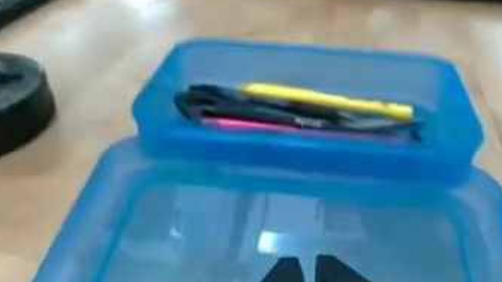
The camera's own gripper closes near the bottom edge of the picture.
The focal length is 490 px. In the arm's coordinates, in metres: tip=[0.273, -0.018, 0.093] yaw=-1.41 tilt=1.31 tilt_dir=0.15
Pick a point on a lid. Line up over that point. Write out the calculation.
Lid: at (224, 260)
Where the gripper would land: below the image
Gap right in the image ≈ -0.024 m
Gap up in the image ≈ 0.111 m
Image right, in the arm's axes = (cos(yaw), sin(yaw)) = (cos(-1.41), sin(-1.41)) = (0.160, -0.987)
Image up, in the arm's axes = (-sin(yaw), cos(yaw)) = (0.987, 0.160)
Move = gap right × image right + gap up × image up = -0.024 × (0.160, -0.987) + 0.111 × (0.987, 0.160) = (0.106, 0.041) m
New position = tip + move = (0.273, -0.018) + (0.106, 0.041) = (0.379, 0.023) m
Length of the move = √(0.106² + 0.041²) = 0.114 m
Lined up already (within 0.02 m)? 0.114 ≥ 0.02, so no
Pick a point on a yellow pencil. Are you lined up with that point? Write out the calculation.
Yellow pencil: at (328, 98)
Where the gripper would land: below the image
Gap right in the image ≈ 0.044 m
Gap up in the image ≈ 0.246 m
Image right, in the arm's axes = (cos(yaw), sin(yaw)) = (cos(-1.41), sin(-1.41)) = (0.160, -0.987)
Image up, in the arm's axes = (-sin(yaw), cos(yaw)) = (0.987, 0.160)
Move = gap right × image right + gap up × image up = 0.044 × (0.160, -0.987) + 0.246 × (0.987, 0.160) = (0.250, -0.004) m
New position = tip + move = (0.273, -0.018) + (0.250, -0.004) = (0.523, -0.022) m
Length of the move = √(0.250² + (-0.004)²) = 0.250 m
Lined up (within 0.02 m)? 0.250 ≥ 0.02, so no
